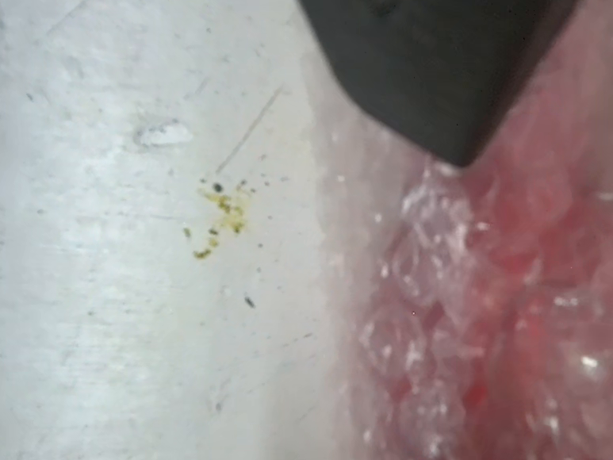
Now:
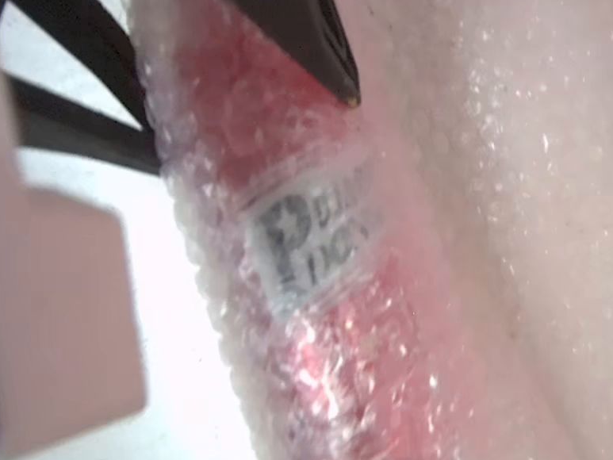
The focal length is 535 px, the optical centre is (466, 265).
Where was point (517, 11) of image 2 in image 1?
out of view
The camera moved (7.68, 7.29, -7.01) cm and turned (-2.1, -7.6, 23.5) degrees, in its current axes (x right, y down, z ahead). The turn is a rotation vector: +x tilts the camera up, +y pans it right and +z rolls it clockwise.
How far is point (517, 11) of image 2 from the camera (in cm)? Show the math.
In image 1: out of view, so can't triangulate
Depth: about 20.2 cm
